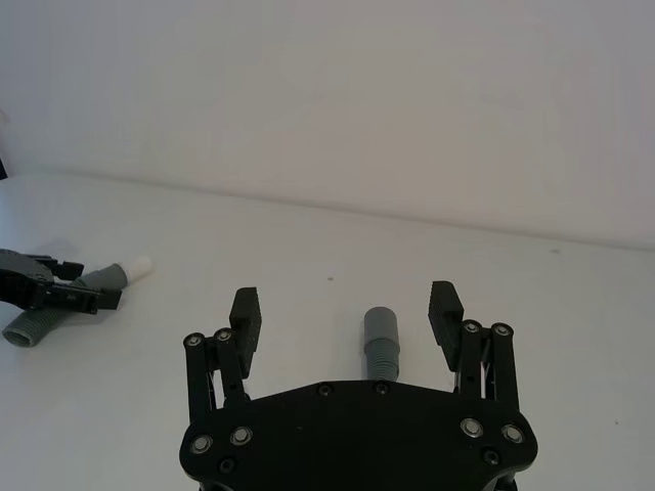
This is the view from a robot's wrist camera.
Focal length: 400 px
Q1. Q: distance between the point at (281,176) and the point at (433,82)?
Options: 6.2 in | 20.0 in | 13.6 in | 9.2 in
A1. 9.2 in

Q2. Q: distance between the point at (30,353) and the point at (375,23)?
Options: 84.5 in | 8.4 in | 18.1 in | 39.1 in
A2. 18.1 in

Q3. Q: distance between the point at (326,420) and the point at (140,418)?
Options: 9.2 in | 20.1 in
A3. 9.2 in

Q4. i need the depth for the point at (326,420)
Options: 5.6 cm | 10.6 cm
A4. 10.6 cm

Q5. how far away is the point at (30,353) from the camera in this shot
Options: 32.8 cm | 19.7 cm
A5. 32.8 cm

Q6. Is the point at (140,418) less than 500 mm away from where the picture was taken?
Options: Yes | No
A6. Yes

